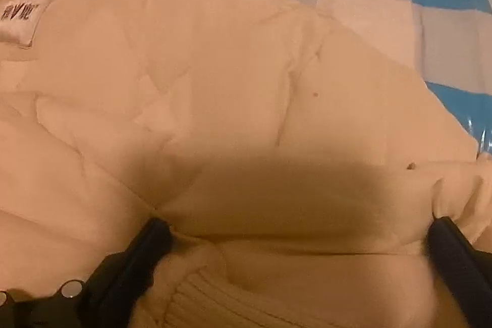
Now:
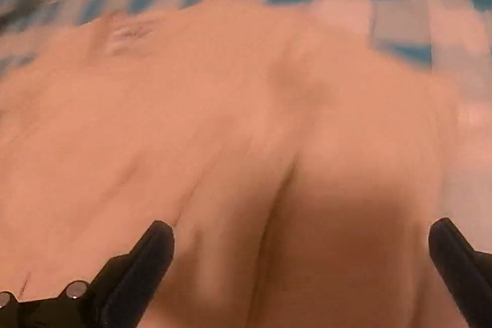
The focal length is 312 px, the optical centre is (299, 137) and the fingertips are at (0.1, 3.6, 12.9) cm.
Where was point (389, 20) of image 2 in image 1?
[442, 41]
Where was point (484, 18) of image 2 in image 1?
out of view
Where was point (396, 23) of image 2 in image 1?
[454, 49]
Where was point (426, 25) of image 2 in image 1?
out of view
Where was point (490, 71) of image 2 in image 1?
out of view
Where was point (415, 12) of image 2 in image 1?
[478, 36]
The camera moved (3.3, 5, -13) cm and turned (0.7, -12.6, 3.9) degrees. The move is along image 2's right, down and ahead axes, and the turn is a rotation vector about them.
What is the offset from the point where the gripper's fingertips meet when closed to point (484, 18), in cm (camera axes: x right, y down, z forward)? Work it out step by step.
In image 1: out of view, so can't triangulate
Estimated depth: about 24.0 cm
Right of the camera: about 17.4 cm
Down from the camera: about -11.1 cm
Offset = (right, down, depth) - fingertips = (17.4, -11.1, 24.0) - (0.1, 3.6, 12.9) = (17.3, -14.7, 11.1) cm
Between the fingers? no
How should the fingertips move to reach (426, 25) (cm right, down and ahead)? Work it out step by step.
In image 1: out of view, so can't triangulate
Estimated depth: about 24.8 cm
Right of the camera: about 11.3 cm
Down from the camera: about -9.9 cm
Offset = (right, down, depth) - fingertips = (11.3, -9.9, 24.8) - (0.1, 3.6, 12.9) = (11.2, -13.5, 11.9) cm
Between the fingers? no
